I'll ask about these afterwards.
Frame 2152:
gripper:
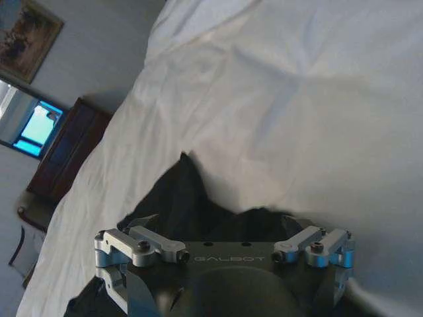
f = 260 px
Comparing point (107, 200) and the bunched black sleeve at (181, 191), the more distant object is point (107, 200).
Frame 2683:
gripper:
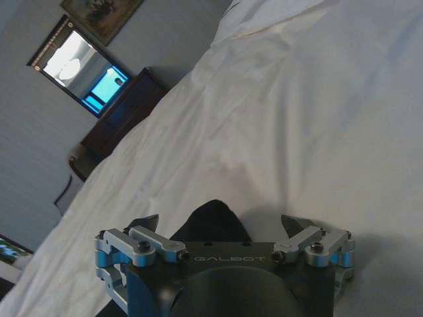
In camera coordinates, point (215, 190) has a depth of 28.4 centimetres.
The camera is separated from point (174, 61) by 318.1 centimetres.
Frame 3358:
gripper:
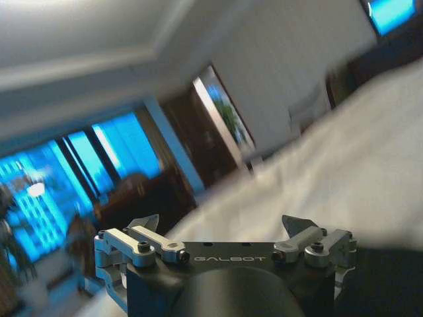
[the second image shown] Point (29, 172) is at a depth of 338.6 centimetres.
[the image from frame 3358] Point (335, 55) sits 311.0 centimetres from the camera.
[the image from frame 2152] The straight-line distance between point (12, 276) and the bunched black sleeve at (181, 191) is 401.3 centimetres.
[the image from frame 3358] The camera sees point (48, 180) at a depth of 362.2 centimetres.
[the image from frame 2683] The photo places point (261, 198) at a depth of 21.7 centimetres.
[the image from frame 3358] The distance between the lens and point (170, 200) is 330.5 centimetres.
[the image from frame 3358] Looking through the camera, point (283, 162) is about 69.3 centimetres away.
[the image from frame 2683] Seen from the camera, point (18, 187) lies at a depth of 343.2 centimetres.
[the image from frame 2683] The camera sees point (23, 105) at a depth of 309.8 centimetres.
